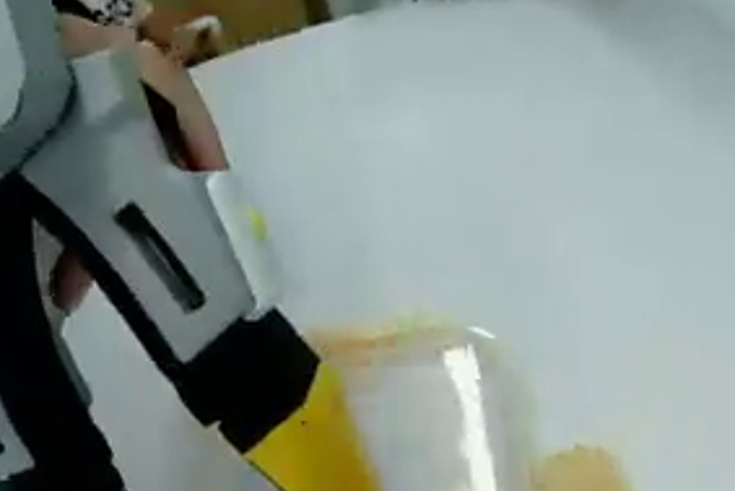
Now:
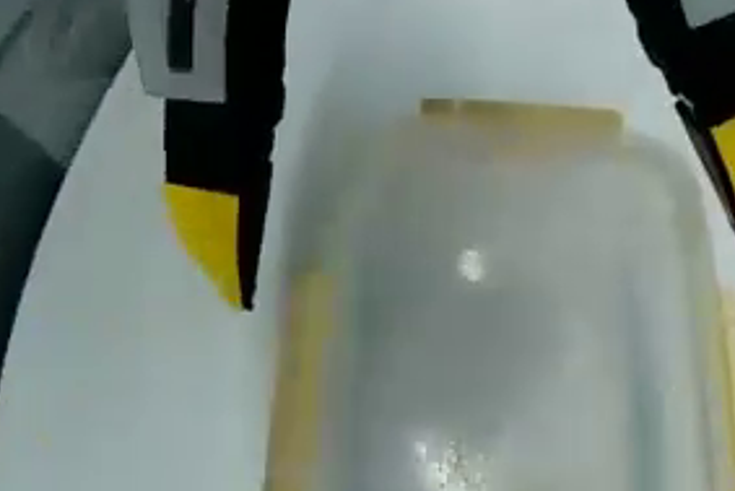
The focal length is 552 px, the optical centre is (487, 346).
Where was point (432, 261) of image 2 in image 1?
hidden
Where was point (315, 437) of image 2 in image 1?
out of view
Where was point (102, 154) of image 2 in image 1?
hidden
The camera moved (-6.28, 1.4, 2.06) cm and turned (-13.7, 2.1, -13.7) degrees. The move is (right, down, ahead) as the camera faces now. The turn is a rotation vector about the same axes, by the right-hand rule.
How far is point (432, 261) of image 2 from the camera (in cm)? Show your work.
Same point in image 1: hidden, so can't triangulate
Depth by eye ≈ 21.7 cm
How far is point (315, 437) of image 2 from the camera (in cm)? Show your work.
Same point in image 1: out of view, so can't triangulate
Depth by eye ≈ 19.0 cm
